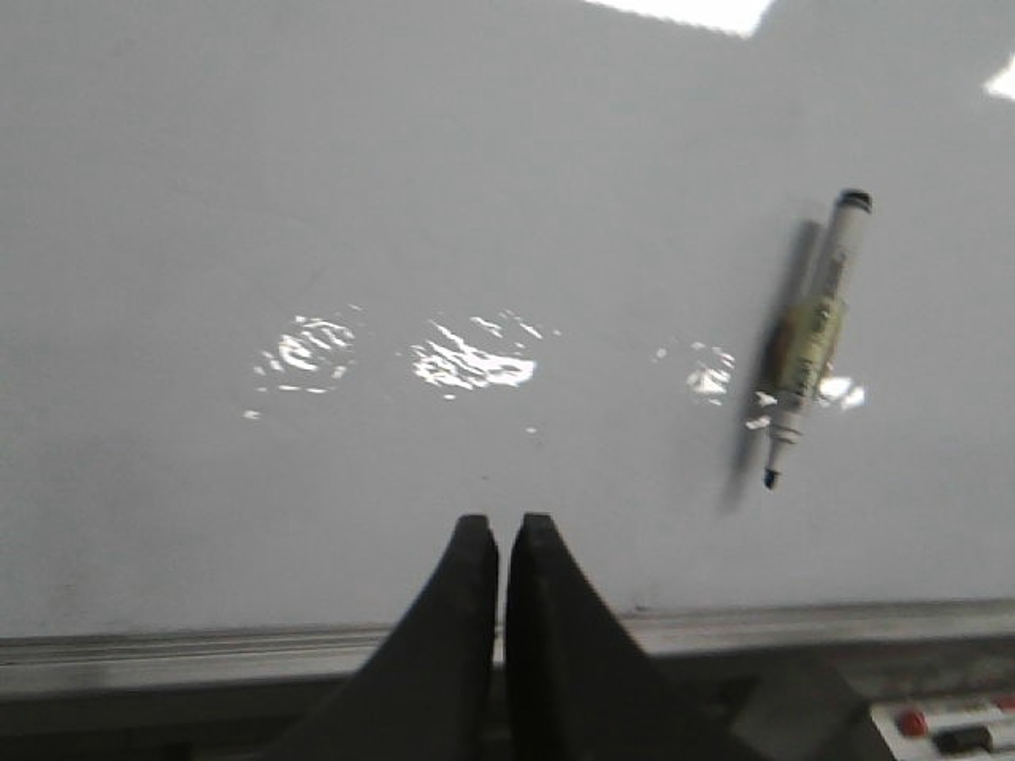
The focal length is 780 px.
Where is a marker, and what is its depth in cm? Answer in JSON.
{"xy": [812, 324], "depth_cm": 32.6}
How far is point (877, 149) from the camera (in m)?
0.355
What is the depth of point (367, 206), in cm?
28.0
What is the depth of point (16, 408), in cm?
24.6
